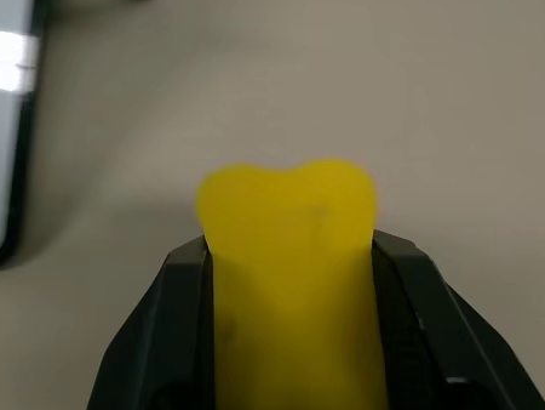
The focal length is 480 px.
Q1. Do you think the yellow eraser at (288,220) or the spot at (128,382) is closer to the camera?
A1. The spot at (128,382).

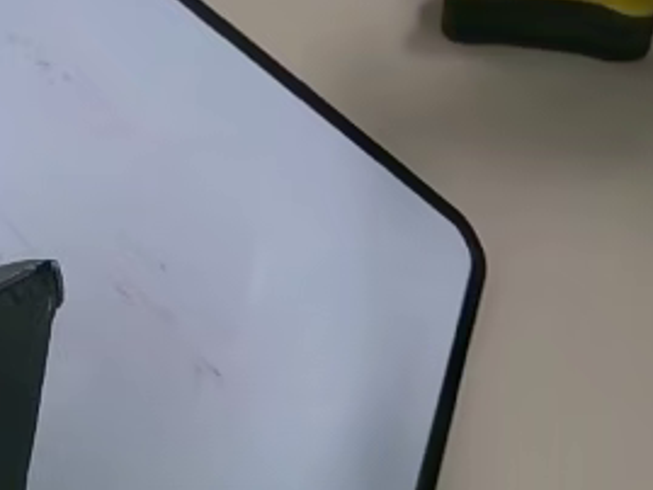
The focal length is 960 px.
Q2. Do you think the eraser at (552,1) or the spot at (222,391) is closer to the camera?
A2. The spot at (222,391).

